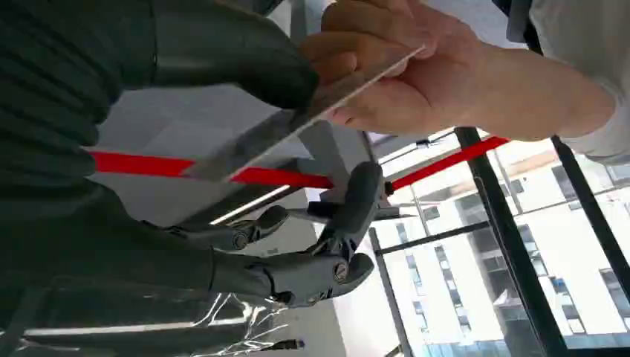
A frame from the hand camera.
- How far away from the viewer does the point at (197, 141) sit in feet?
- 7.9 feet
- Which is farther away in this picture, the point at (290, 15) or the point at (306, 195)?
- the point at (306, 195)
- I need to know if the point at (480, 166) is closer than 20 feet to the camera. True or false?
- true
- I need to know: is the point at (393, 277) nearer the camera than the point at (186, 149) is? True or false?
- false
- If I'm looking through this camera, how far away is the point at (264, 198) in feet?
- 11.7 feet
